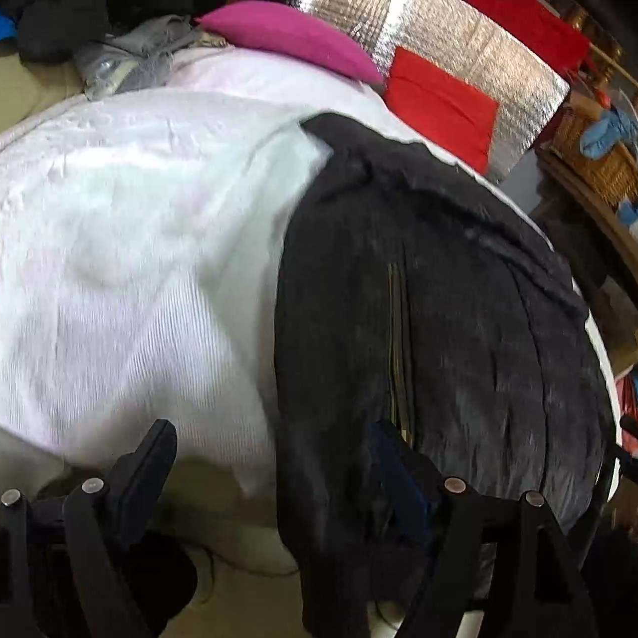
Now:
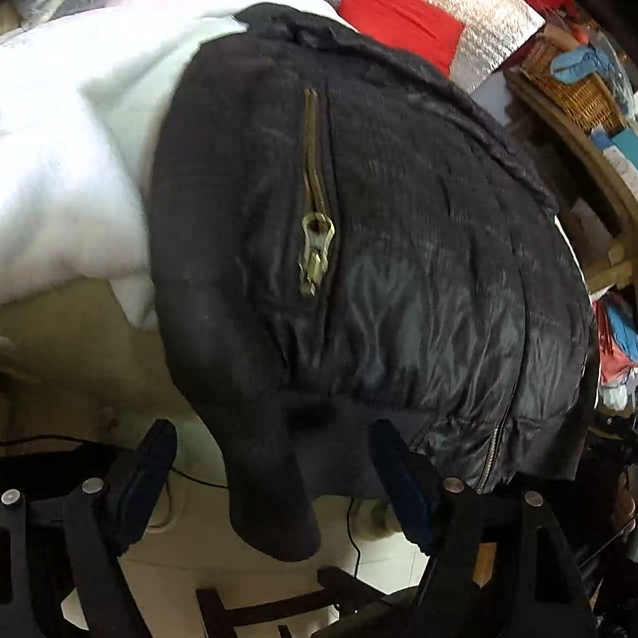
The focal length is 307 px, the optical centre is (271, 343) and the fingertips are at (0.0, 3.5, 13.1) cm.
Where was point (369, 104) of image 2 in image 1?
[438, 271]
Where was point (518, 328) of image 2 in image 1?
[536, 475]
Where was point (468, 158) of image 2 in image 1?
[515, 308]
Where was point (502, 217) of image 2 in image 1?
[538, 367]
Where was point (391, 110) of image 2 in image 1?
[454, 273]
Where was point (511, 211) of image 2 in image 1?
[546, 353]
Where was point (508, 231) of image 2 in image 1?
[541, 380]
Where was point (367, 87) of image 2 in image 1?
[433, 240]
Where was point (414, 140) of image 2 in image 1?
[472, 308]
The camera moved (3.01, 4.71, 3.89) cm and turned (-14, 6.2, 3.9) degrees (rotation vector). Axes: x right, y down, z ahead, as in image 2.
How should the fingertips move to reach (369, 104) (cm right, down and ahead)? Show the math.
Match in image 1: (438, 271)
Lens distortion: too large to triangulate
Depth by eye ≈ 14.1 cm
Right of the camera ≈ 6.1 cm
Down from the camera ≈ -14.9 cm
Offset = (right, down, depth) − fingertips = (6.1, -14.9, 14.1) − (0.0, 3.5, 13.1) = (6.1, -18.4, 1.0) cm
Between the fingers? no
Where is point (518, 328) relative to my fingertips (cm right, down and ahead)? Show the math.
Match in image 1: (536, 475)
Lens distortion: too large to triangulate
Depth by eye ≈ 13.7 cm
Right of the camera ≈ 14.5 cm
Down from the camera ≈ -0.8 cm
Offset = (right, down, depth) − fingertips = (14.5, -0.8, 13.7) − (0.0, 3.5, 13.1) = (14.5, -4.3, 0.6) cm
Between the fingers? no
